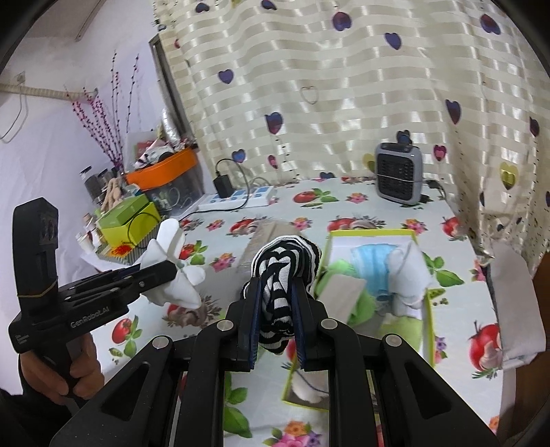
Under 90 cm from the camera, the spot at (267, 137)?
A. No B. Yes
B.
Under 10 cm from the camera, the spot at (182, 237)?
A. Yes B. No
B.
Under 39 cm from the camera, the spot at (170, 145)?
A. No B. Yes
A.
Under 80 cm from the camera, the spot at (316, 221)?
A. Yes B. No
A.
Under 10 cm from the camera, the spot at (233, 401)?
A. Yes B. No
B.
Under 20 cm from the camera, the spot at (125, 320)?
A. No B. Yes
A.
